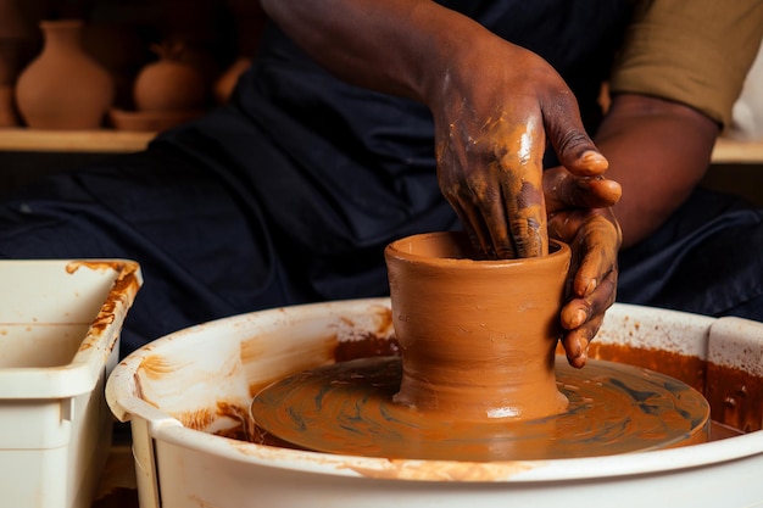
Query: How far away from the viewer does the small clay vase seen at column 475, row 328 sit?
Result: 103.1 centimetres
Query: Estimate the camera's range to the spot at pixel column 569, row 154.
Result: 101.6 centimetres
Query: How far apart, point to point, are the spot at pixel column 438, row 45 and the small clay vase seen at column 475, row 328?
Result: 20.5 centimetres
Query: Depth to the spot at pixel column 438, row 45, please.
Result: 111.3 centimetres
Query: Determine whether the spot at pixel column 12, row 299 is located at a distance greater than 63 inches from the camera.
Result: no
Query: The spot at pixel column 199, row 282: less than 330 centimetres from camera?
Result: yes
